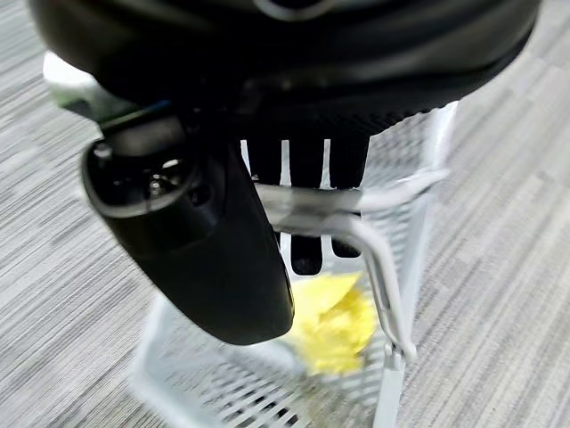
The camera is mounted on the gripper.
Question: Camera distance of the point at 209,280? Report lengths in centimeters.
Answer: 6.8 cm

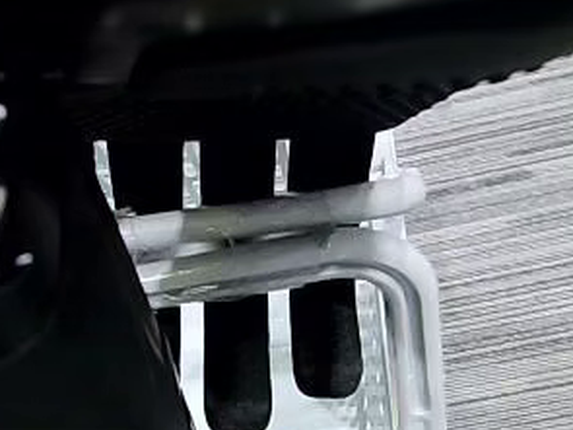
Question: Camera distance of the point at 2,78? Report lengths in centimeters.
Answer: 5.2 cm

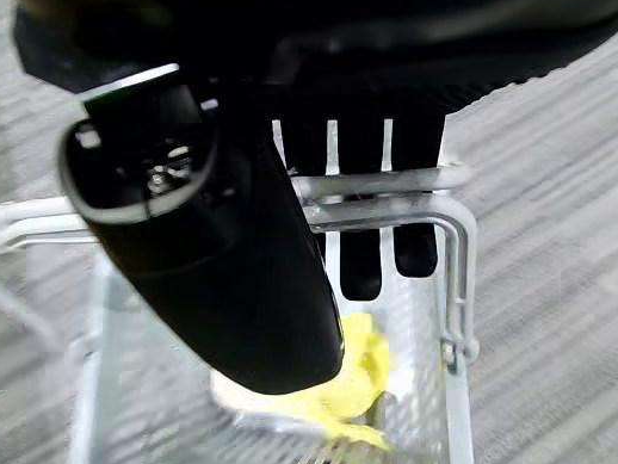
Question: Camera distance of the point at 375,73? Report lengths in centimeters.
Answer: 5.2 cm

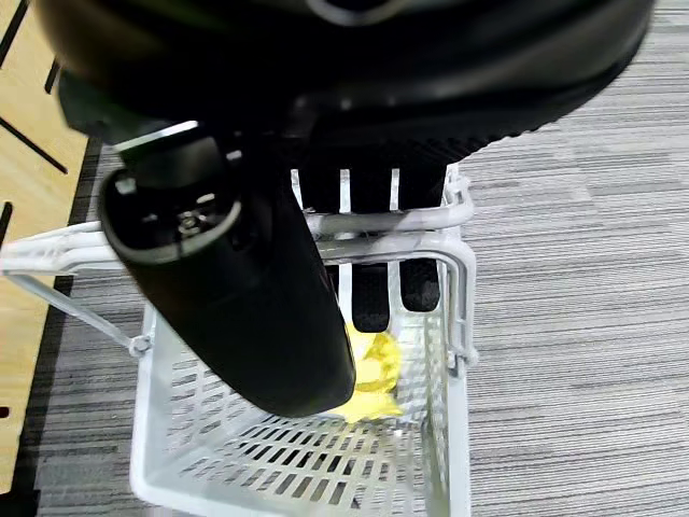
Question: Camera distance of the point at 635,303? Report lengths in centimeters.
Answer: 63.0 cm

